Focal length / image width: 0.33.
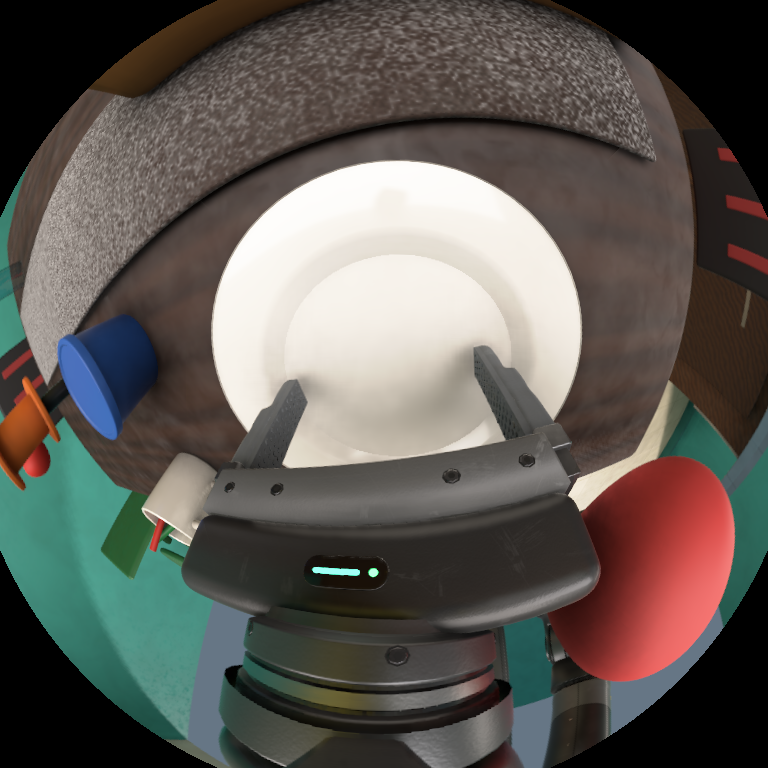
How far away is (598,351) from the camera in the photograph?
154mm

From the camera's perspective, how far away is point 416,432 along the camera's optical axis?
0.195 metres

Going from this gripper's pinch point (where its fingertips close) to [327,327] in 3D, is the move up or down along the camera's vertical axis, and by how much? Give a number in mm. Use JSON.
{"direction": "up", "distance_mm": 30}

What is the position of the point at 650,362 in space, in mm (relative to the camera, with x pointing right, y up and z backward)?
(273, 22, -154)

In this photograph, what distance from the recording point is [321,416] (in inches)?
7.44

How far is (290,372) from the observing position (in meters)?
0.168

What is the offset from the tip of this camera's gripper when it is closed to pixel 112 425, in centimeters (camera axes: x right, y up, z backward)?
(-22.6, -3.9, 3.5)

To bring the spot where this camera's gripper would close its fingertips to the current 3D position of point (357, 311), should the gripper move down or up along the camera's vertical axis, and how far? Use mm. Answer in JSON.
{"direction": "up", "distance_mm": 38}

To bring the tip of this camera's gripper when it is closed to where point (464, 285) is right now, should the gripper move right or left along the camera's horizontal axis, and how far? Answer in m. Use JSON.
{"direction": "right", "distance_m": 0.046}

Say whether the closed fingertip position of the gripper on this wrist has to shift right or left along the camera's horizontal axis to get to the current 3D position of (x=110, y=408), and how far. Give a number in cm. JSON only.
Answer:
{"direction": "left", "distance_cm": 20.6}

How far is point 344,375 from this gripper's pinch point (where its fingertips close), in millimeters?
30

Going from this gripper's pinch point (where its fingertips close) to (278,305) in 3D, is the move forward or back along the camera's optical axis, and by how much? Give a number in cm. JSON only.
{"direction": "back", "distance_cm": 2.0}

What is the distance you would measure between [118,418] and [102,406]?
1.9 cm

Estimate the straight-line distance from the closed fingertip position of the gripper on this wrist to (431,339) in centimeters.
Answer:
3.7

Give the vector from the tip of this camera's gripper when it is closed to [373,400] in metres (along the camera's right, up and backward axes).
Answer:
(-0.008, -0.016, -0.025)

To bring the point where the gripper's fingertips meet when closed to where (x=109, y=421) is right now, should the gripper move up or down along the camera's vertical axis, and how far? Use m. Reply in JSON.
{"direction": "down", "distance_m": 0.036}

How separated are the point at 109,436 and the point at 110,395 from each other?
6.3cm

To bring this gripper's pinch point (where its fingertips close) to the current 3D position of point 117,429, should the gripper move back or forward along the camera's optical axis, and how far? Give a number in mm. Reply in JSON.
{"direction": "back", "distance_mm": 34}

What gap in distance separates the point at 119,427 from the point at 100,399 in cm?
3.0

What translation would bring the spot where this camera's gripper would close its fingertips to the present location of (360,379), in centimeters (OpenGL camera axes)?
(-1.6, -0.2, -1.5)
